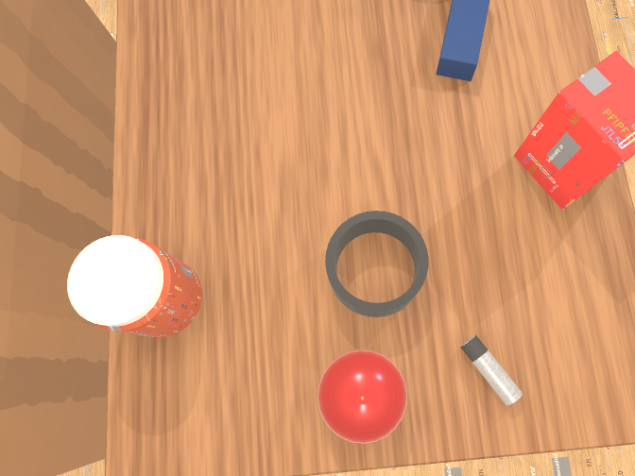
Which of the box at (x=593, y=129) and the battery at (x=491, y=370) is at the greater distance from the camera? It would be the battery.
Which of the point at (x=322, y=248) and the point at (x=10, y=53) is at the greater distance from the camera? It would be the point at (x=10, y=53).
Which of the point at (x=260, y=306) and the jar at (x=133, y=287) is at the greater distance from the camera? It would be the point at (x=260, y=306).
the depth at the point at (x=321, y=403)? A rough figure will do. Depth: 426 millimeters.
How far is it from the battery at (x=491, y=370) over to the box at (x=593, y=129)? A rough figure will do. Roughly 221 millimeters in a straight line.
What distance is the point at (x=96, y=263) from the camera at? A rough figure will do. Somewhere near 411 millimeters.
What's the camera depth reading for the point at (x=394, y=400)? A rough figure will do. Somewhere near 412 millimeters.
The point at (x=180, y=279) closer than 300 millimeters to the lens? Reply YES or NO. NO.
